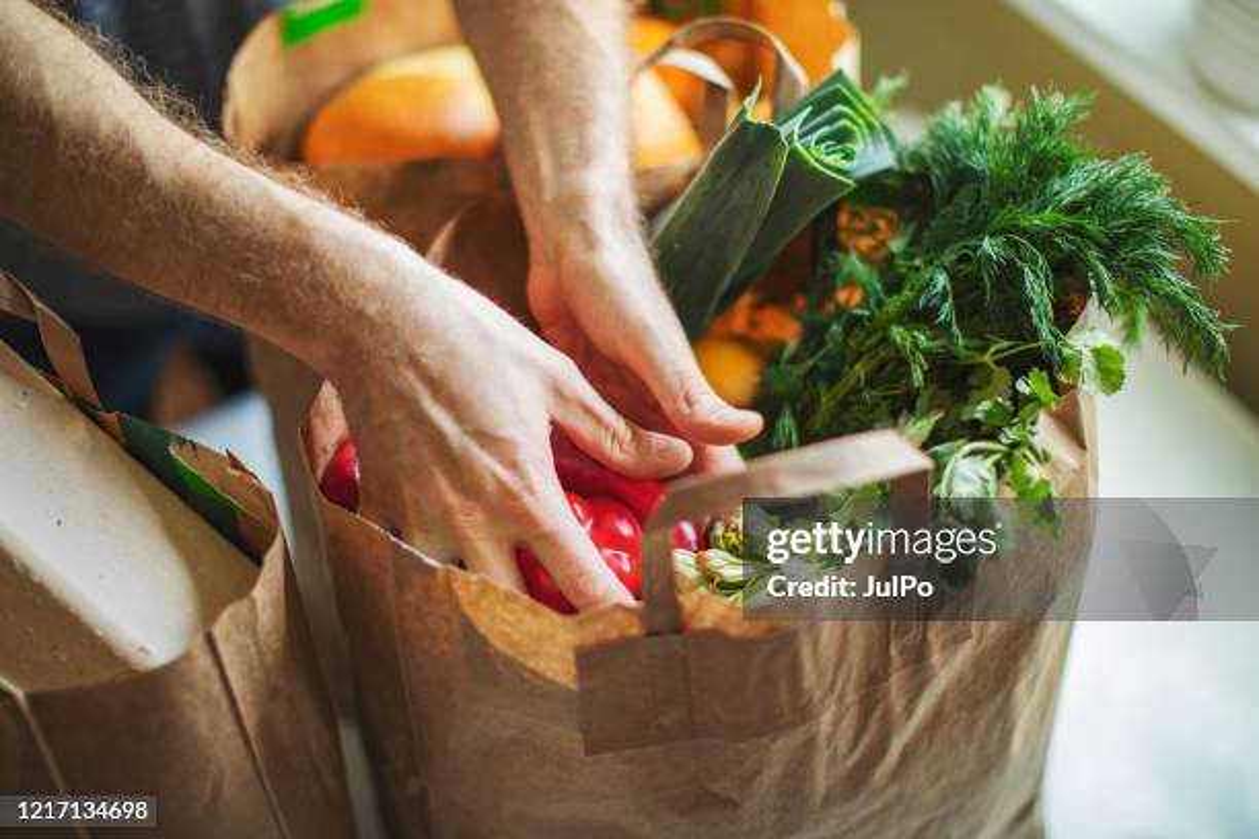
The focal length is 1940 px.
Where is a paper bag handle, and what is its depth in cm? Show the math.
Position in the image: (772, 484)
Opposite edges: (642, 560), (904, 439)
Span in pixels = sqrt((904 - 642)^2 + (560 - 439)^2) = 289 px
True span ≈ 11.4 cm
Distance from the camera = focal length * true span / span in pixels = 1940 * 11.4 / 289 = 76.5 cm
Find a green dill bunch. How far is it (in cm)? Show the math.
Position in the image: (1048, 231)
Opposite edges: (895, 173), (1225, 325)
Span in pixels = sqrt((1225 - 895)^2 + (325 - 173)^2) = 363 px
True span ≈ 17.8 cm
Distance from the camera = focal length * true span / span in pixels = 1940 * 17.8 / 363 = 95.1 cm
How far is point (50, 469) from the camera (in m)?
0.869
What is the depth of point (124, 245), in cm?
92.6
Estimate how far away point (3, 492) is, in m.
0.849
